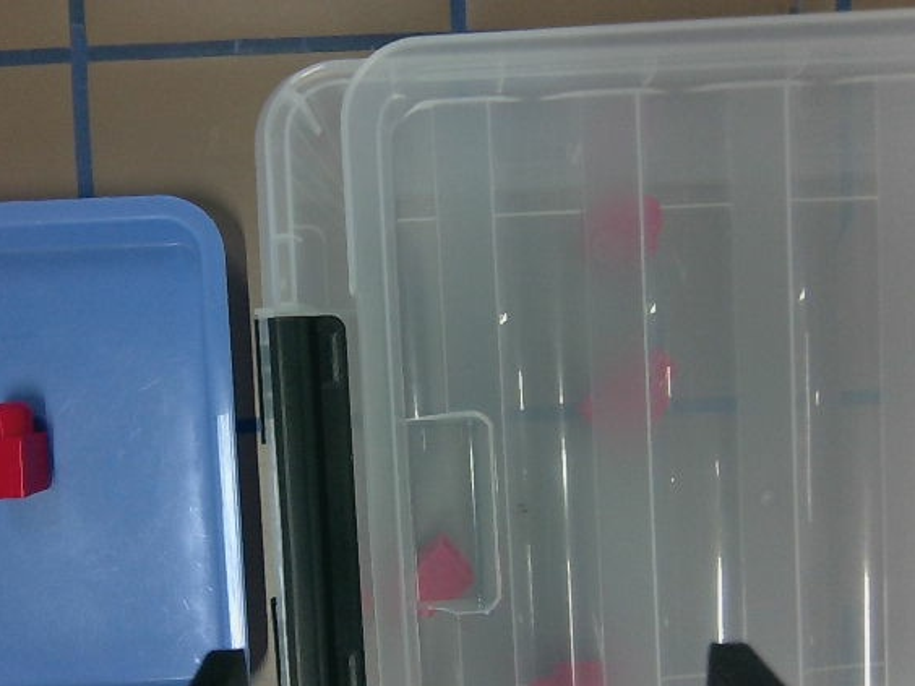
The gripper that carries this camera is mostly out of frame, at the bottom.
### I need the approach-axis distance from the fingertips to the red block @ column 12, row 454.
Estimated 29.1 cm.

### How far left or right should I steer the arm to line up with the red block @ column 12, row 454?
25.5 cm left, approximately.

